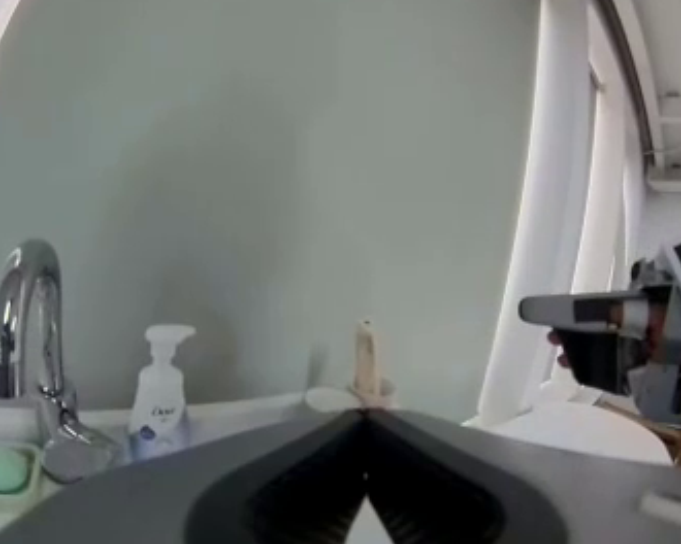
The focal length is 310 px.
For this image, determine the depth of pixel (329, 295). Measure in inches. Answer in JSON.
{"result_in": 25.7}
Is it the case that pixel (287, 390) lies farther from the camera than pixel (500, 221)? Answer in JSON.
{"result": false}
Which lies at a shorter distance from the camera: pixel (87, 262) or pixel (341, 66)? Answer in JSON.
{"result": "pixel (87, 262)"}
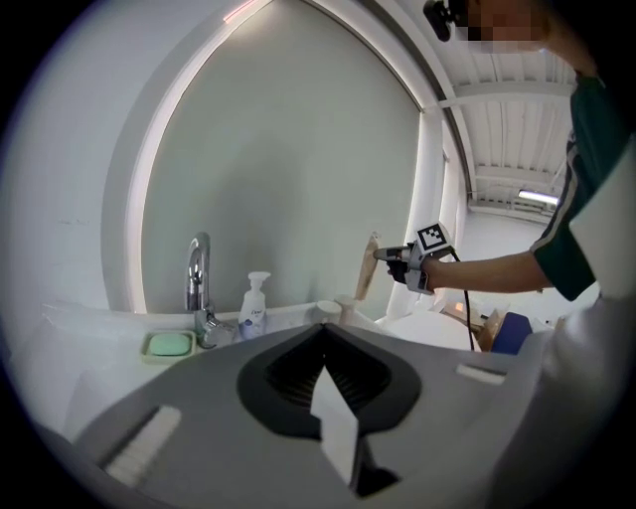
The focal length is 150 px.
For this image, determine the depth of pixel (261, 254). Measure in inches. Answer in JSON.
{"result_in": 19.8}
Is it the case that pixel (449, 245) lies farther from the camera than pixel (294, 286)? Answer in JSON.
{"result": false}
Which lies at a shorter distance from the camera: pixel (403, 184) or pixel (205, 188)? Answer in JSON.
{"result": "pixel (205, 188)"}
